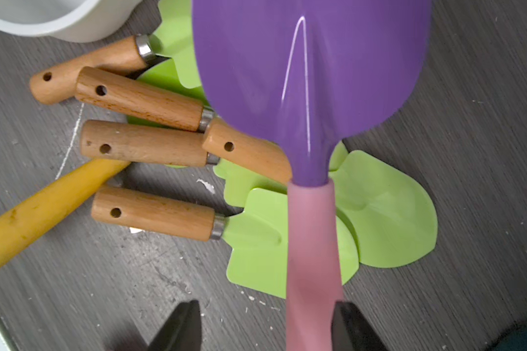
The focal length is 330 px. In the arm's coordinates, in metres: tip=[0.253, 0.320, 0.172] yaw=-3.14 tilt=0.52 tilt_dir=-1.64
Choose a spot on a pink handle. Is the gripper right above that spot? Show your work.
Pink handle: at (310, 292)
Going straight down, the gripper lands at: (266, 217)
Error right in the picture ≈ 0.013 m
Error up in the picture ≈ 0.001 m
Picture right, in the arm's axes = (cos(yaw), sin(yaw)) = (cos(-3.14), sin(-3.14)) = (-1.000, -0.002)
Picture up, in the arm's axes = (-sin(yaw), cos(yaw)) = (0.002, -1.000)
Move = error right × picture right + error up × picture up = 0.013 × (-1.000, -0.002) + 0.001 × (0.002, -1.000) = (-0.013, -0.001) m
Target = tip + move = (0.253, 0.320) + (-0.013, -0.001) = (0.240, 0.319) m
Distance to move = √((-0.013)² + (-0.001)²) = 0.013 m
Lined up (within 0.02 m)? 0.013 < 0.02, so yes
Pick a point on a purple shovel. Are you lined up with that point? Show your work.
Purple shovel: at (308, 37)
Going straight down, the gripper lands at: (266, 217)
Error right in the picture ≈ 0.010 m
Error up in the picture ≈ 0.077 m
Picture right, in the arm's axes = (cos(yaw), sin(yaw)) = (cos(-3.14), sin(-3.14)) = (-1.000, -0.002)
Picture up, in the arm's axes = (-sin(yaw), cos(yaw)) = (0.002, -1.000)
Move = error right × picture right + error up × picture up = 0.010 × (-1.000, -0.002) + 0.077 × (0.002, -1.000) = (-0.010, -0.077) m
Target = tip + move = (0.253, 0.320) + (-0.010, -0.077) = (0.243, 0.243) m
Distance to move = √((-0.010)² + (-0.077)²) = 0.078 m
Lined up (within 0.02 m)? 0.078 ≥ 0.02, so no
